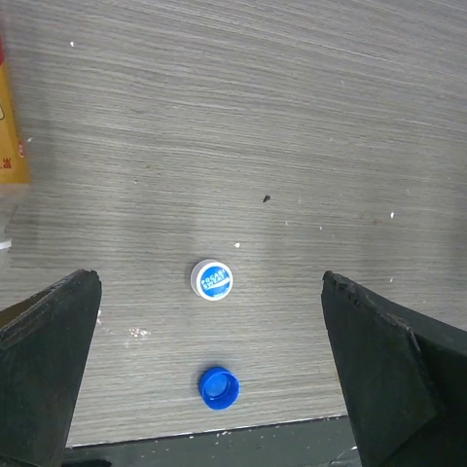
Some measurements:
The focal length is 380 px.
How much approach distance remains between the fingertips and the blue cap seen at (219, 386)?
Approx. 2.0cm

